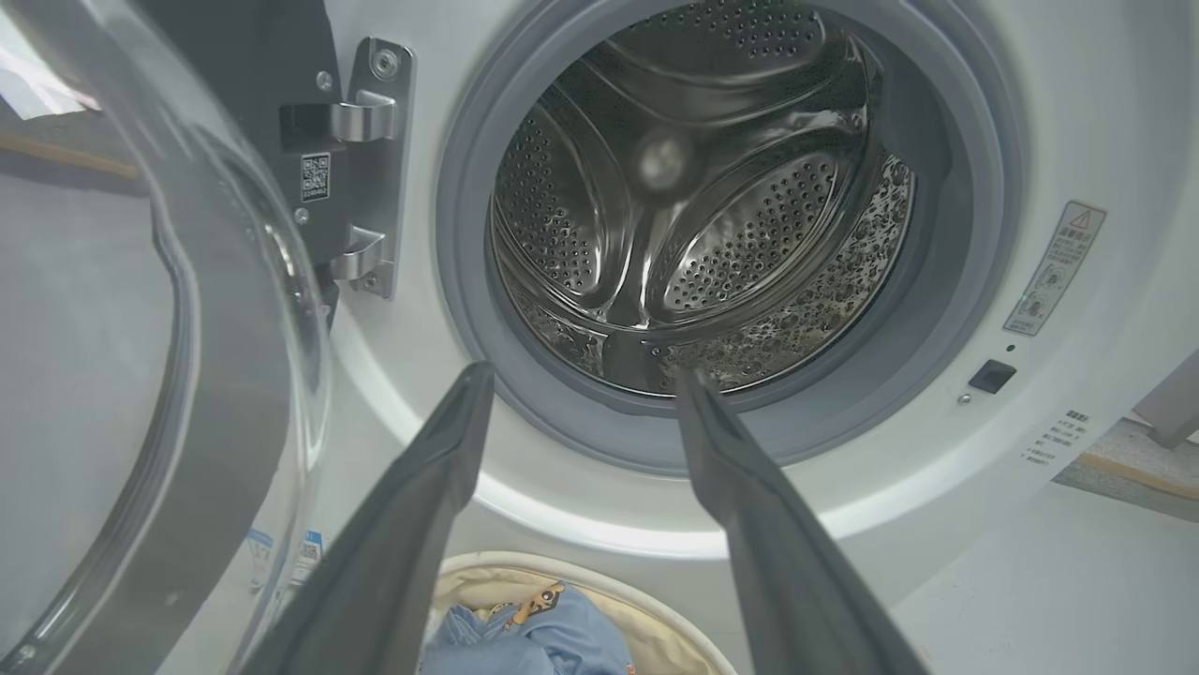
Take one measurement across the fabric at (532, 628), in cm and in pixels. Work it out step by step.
Real span ≈ 14.9 cm
Opposite edges: (438, 628), (616, 628)
Apparent span = 616 - 438 = 178 px
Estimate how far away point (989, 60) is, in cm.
20.9
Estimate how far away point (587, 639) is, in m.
0.35
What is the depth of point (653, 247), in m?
0.66
